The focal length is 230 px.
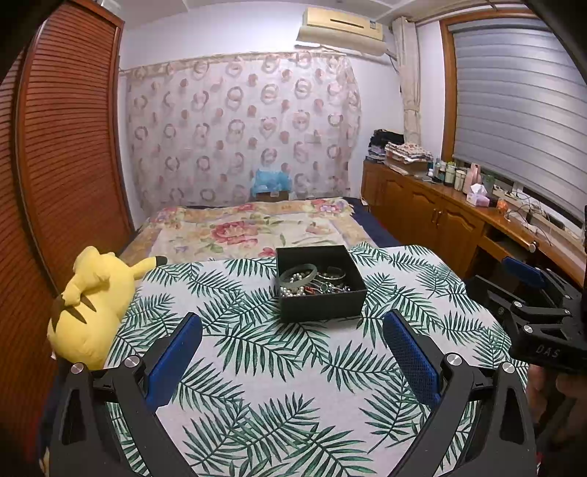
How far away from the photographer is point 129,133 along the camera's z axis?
1.553 metres

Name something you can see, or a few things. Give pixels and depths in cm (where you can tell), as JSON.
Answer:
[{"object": "black open box", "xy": [323, 305], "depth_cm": 31.7}, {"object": "yellow plush toy", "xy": [92, 297]}, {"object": "wooden cabinet", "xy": [440, 217], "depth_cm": 129.1}, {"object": "floral cover", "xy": [250, 231], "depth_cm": 122.6}, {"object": "palm-leaf tablecloth", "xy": [279, 371], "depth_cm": 26.2}, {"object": "grey-green bangle", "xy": [298, 276]}]

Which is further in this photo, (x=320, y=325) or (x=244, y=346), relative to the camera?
(x=320, y=325)

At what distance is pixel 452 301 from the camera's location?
1.172 feet

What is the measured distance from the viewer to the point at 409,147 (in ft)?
5.435

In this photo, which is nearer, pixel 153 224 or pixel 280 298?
pixel 280 298

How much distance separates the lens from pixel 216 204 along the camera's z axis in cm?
214.2

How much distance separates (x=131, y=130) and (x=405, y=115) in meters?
2.672

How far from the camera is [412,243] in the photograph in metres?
1.627

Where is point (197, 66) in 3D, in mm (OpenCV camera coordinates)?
(-874, -1681, 1415)

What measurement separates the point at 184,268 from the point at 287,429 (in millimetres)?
373

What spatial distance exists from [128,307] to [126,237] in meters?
1.050

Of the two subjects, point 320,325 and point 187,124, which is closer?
point 320,325

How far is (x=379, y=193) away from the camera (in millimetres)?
2019

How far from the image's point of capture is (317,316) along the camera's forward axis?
331mm

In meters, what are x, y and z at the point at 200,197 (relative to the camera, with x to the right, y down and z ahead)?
(-0.921, -0.518, 2.068)

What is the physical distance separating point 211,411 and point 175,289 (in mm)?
248

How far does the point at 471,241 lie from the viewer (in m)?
1.047
